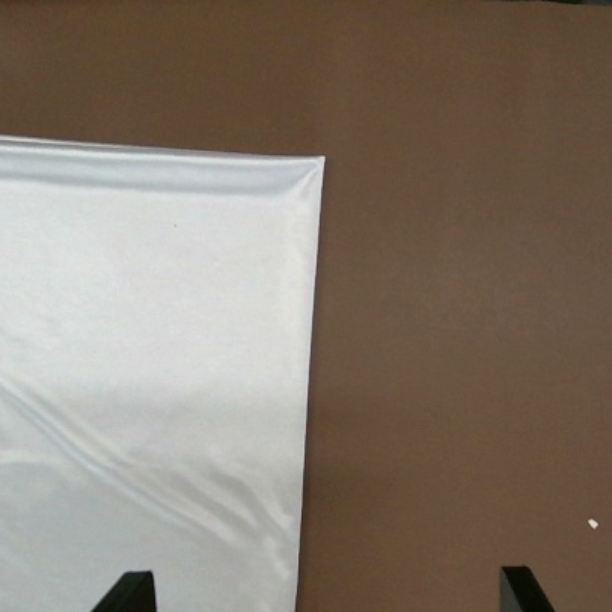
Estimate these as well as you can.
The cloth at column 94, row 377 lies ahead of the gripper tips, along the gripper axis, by 37 centimetres.
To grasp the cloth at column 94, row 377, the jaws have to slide left.
